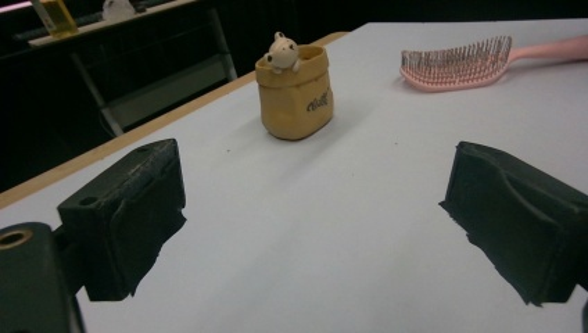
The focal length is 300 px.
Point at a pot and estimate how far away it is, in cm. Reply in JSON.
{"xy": [294, 95], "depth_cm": 29.6}
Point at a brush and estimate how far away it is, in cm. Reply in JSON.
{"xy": [458, 63], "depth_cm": 36.6}
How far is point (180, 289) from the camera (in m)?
0.199
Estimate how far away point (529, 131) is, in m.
0.268
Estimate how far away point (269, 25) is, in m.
2.477
